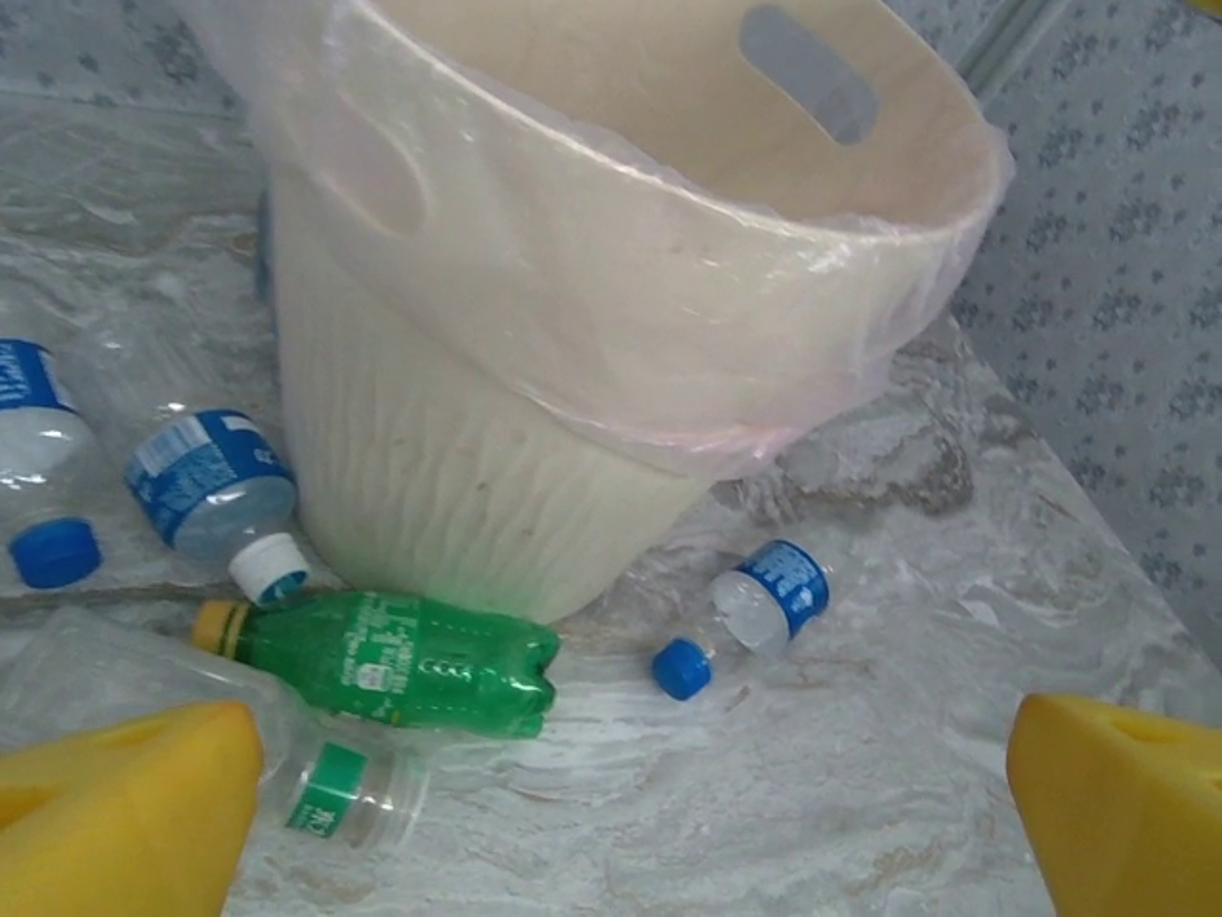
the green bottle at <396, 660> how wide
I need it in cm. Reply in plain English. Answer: The green bottle at <396, 660> measures 5.3 cm across.
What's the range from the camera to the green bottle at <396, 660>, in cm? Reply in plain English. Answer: The distance from the camera to the green bottle at <396, 660> is 32.6 cm.
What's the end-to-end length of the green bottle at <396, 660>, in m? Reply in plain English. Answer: The physical length of the green bottle at <396, 660> comes to roughly 0.154 m.
